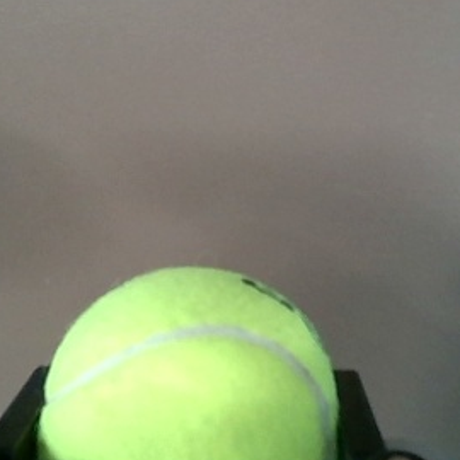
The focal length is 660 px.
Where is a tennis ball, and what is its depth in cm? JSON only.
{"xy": [189, 421], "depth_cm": 11.8}
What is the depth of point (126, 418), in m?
0.12
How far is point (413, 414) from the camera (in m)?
0.30
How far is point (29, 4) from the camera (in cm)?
25.7
